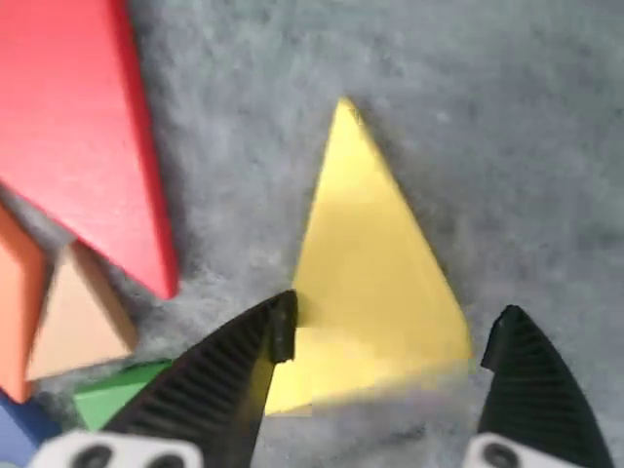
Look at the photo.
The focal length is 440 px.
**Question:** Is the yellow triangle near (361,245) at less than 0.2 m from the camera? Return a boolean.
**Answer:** true

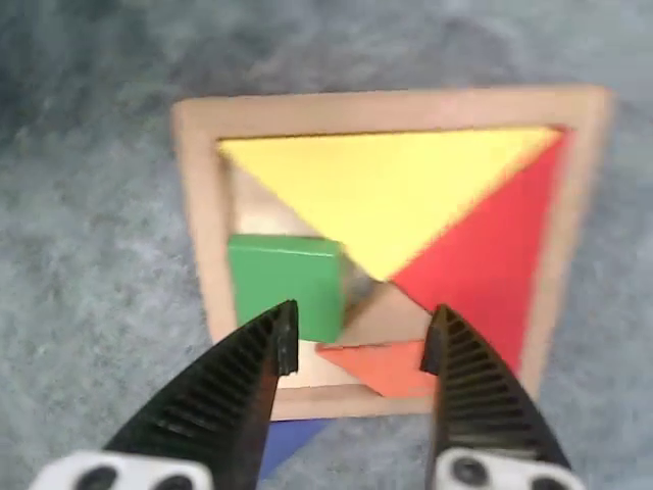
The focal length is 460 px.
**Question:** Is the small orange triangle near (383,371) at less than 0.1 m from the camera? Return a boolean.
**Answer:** false

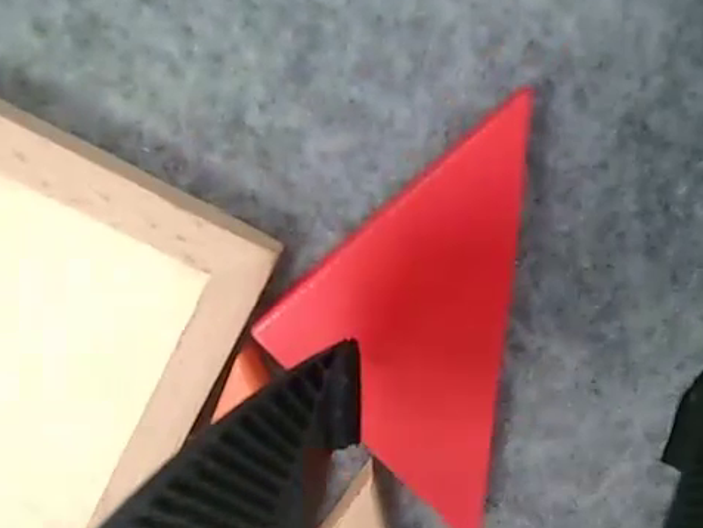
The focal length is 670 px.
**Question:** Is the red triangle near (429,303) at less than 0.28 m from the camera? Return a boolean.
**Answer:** true

